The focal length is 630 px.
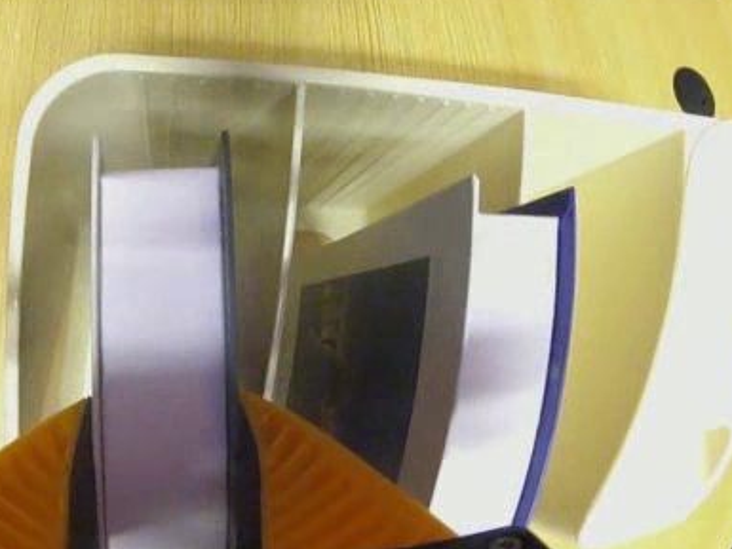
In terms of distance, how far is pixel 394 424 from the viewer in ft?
0.545

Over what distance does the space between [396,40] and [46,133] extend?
29.3 centimetres

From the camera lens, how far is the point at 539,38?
1.413 feet

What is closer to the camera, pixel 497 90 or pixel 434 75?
pixel 497 90

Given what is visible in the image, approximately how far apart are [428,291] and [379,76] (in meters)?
0.076

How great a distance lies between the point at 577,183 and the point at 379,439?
194 millimetres

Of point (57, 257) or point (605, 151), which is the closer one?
point (57, 257)

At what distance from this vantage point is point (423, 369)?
0.157 metres

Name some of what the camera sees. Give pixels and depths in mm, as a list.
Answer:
- white bookshelf (63, 219): 192 mm

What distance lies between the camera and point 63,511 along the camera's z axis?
0.091 m

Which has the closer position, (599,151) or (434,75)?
(599,151)

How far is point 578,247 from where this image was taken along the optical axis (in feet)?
1.008

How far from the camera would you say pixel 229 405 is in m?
0.125

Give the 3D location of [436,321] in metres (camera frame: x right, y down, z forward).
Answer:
(0.018, 0.014, 0.153)

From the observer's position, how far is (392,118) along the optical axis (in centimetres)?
20.6

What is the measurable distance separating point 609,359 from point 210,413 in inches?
8.52

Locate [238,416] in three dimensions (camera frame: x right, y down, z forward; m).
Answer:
(-0.025, 0.035, 0.128)

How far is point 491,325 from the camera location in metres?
0.141
